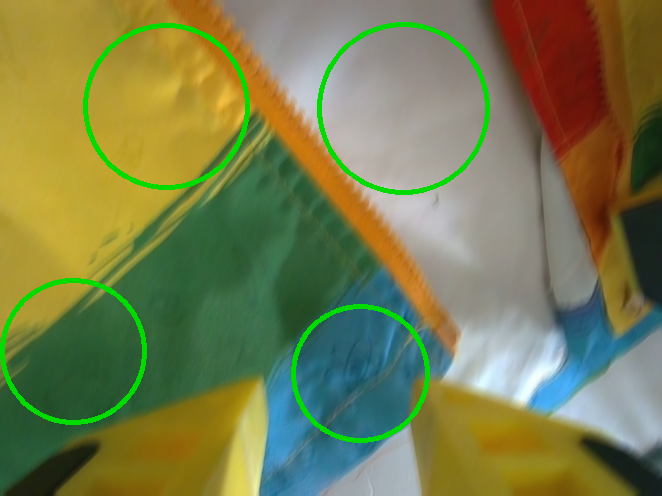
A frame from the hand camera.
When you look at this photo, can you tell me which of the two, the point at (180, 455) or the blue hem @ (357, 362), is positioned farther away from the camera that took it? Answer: blue hem @ (357, 362)
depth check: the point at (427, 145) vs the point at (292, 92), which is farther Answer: point at (427, 145)
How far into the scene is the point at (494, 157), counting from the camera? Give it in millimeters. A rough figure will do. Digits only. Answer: 145
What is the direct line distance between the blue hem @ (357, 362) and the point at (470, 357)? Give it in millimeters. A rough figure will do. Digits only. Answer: 47
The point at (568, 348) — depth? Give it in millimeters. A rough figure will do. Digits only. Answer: 174
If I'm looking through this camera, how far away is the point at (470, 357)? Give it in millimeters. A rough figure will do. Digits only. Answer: 146
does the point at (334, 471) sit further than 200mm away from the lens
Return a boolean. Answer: False
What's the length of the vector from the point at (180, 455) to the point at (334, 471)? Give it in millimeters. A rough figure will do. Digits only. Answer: 84
